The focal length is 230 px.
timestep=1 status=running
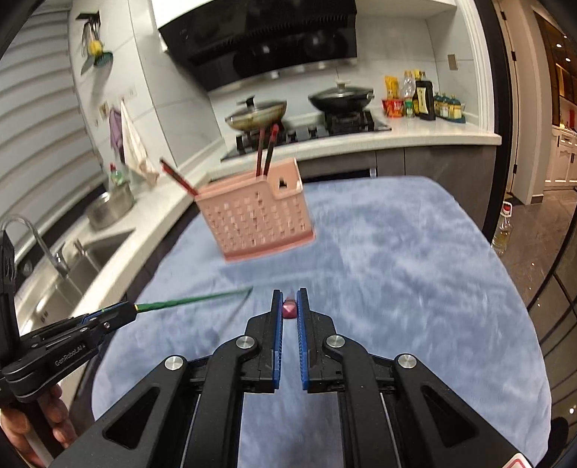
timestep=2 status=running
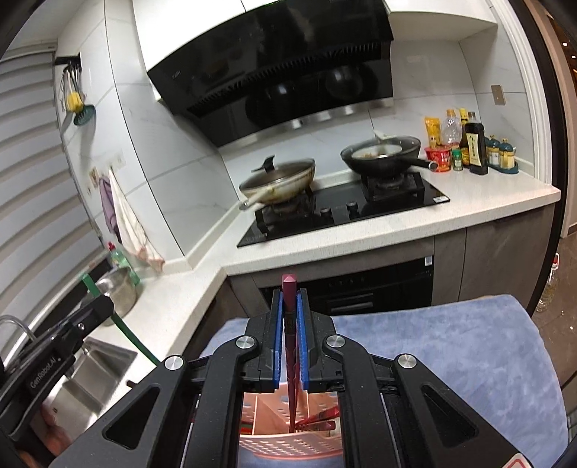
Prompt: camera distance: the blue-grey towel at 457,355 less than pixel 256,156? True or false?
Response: True

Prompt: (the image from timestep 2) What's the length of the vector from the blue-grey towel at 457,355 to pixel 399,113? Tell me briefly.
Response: Best guess: 1061mm.

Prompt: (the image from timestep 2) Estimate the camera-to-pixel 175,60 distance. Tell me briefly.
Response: 594mm from the camera.

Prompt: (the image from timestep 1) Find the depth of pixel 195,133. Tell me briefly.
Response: About 1068mm.

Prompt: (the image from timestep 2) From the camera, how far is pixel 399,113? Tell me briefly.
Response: Somewhere near 922mm.

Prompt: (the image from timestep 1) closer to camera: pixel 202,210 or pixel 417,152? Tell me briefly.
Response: Pixel 202,210.

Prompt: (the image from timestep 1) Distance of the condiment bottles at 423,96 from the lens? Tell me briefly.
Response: Estimated at 858mm.

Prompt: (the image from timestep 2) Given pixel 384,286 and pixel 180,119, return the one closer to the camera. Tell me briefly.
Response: pixel 384,286

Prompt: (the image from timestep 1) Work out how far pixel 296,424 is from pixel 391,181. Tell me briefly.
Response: ~574mm

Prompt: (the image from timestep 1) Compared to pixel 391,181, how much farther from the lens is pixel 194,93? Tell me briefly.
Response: Roughly 495mm.

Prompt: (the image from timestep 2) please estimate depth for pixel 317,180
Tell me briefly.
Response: The depth is 1143mm.

